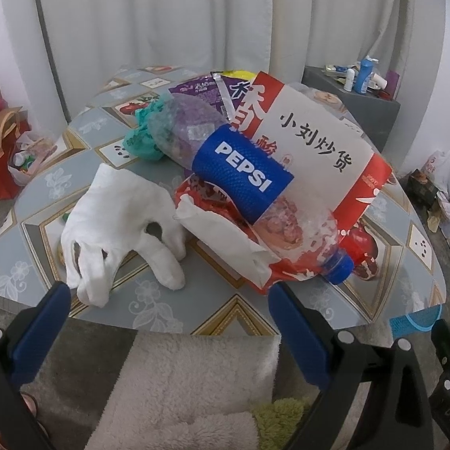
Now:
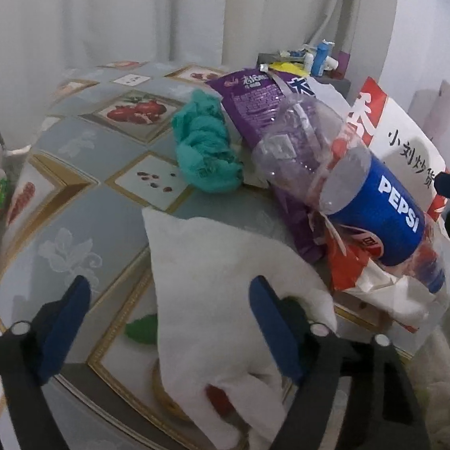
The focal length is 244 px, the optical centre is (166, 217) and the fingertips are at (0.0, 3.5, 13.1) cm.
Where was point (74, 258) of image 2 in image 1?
[58, 181]
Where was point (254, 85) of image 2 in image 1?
[202, 89]
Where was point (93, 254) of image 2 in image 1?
[68, 181]
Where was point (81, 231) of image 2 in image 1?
[68, 170]
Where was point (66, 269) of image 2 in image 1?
[53, 186]
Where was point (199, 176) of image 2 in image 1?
[127, 144]
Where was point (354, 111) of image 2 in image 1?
[246, 100]
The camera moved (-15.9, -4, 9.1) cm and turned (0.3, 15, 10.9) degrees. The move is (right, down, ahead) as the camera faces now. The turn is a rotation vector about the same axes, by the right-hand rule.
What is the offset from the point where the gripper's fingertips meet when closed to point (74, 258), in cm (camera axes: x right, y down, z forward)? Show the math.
Same point in image 1: (58, 181)
Lens distortion: too large to triangulate
Depth ≈ 16.6 cm
Right of the camera ≈ -6.7 cm
Down from the camera ≈ 3.0 cm
From the fingertips = (right, down, depth) - fingertips = (-6.7, 3.0, 16.6) - (0.0, 3.5, 13.1) = (-6.7, -0.5, 3.5) cm
If I closed now, would that point be between the fingertips? no
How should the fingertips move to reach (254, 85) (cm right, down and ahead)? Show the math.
Same point in image 1: (202, 89)
Lens distortion: too large to triangulate
Depth ≈ 19.5 cm
Right of the camera ≈ 8.3 cm
Down from the camera ≈ -12.5 cm
From the fingertips = (right, down, depth) - fingertips = (8.3, -12.5, 19.5) - (0.0, 3.5, 13.1) = (8.3, -16.0, 6.4) cm
If I closed now, would that point be between the fingertips? no
